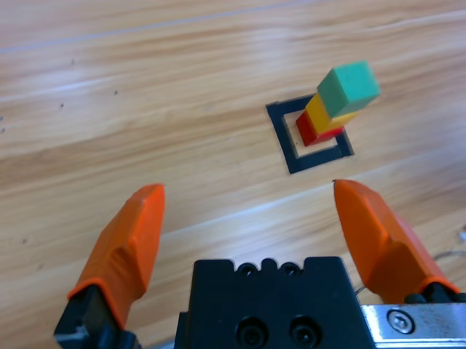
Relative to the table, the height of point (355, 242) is 245 mm.
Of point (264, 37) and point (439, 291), point (264, 37) is lower.
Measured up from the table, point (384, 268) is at 260 mm.
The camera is 356 mm above the table.
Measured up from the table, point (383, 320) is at 286 mm.
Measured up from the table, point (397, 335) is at 288 mm.
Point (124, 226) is 249 mm above the table.
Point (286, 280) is 280 mm above the table.
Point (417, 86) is 0 mm above the table.
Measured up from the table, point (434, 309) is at 286 mm.
